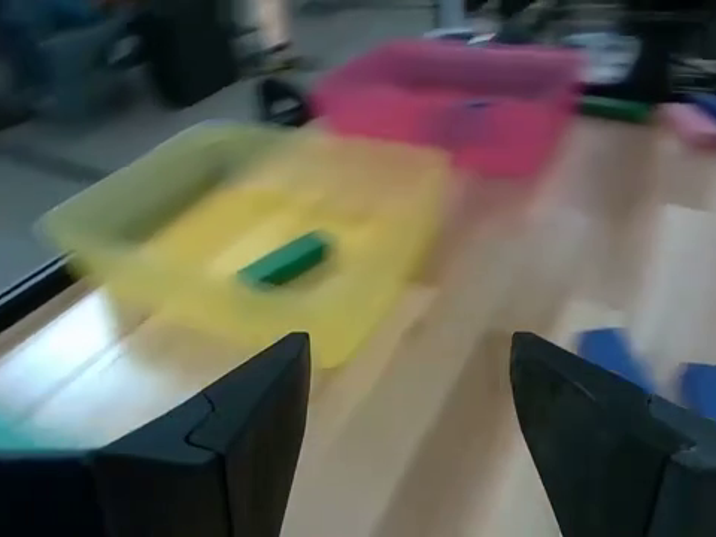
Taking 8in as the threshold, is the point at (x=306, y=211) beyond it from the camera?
yes
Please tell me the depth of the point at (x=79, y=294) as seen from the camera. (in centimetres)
39.7cm
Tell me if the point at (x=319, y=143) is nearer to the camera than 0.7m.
yes
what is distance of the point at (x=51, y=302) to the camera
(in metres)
0.395m
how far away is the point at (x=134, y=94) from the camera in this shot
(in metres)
3.790m
